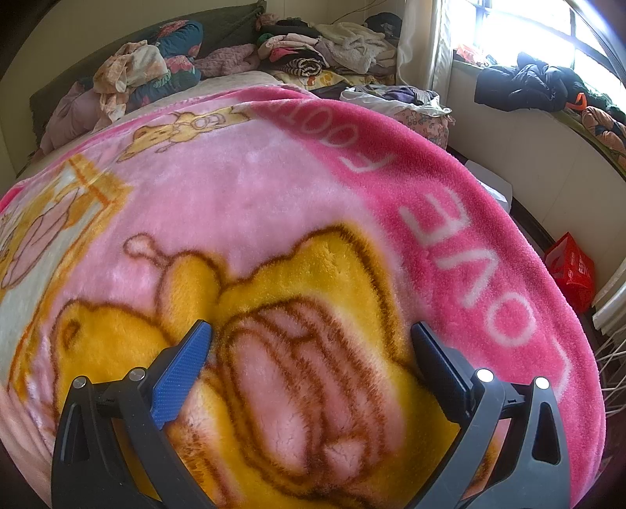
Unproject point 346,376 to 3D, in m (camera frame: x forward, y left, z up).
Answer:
(0.080, -0.013, -0.044)

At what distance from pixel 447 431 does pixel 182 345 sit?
0.109m

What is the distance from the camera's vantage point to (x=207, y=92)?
0.593 metres

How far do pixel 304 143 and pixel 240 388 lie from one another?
0.658 ft

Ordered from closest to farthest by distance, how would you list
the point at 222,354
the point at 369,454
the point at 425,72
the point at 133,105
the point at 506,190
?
the point at 369,454 < the point at 222,354 < the point at 133,105 < the point at 506,190 < the point at 425,72

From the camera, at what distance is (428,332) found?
8.4cm

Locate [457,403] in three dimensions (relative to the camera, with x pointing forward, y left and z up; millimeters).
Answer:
(58, -49, -49)

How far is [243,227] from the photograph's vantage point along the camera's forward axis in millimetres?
135

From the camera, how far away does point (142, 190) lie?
0.166 meters

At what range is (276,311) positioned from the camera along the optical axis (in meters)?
0.099

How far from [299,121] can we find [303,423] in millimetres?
263

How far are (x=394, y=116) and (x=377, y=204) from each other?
3.225 feet

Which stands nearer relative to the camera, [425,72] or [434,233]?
[434,233]

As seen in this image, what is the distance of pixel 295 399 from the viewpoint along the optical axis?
0.075 metres

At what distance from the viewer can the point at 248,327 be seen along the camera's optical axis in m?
0.095

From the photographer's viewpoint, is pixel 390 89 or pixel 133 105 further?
pixel 390 89

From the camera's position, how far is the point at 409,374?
0.079m
